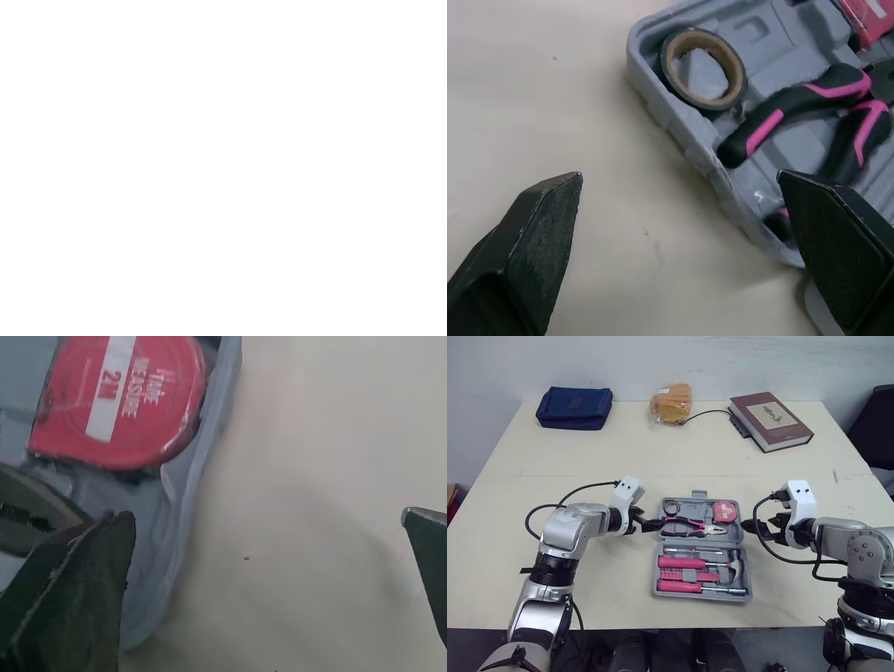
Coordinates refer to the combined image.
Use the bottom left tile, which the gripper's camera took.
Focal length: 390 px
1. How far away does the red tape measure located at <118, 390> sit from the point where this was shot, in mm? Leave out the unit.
131
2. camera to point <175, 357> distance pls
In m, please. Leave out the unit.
0.13
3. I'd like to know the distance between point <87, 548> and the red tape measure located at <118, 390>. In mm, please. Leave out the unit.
75
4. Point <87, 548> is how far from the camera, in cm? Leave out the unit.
7
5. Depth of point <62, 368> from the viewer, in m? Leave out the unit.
0.14
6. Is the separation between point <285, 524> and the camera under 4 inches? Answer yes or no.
No.
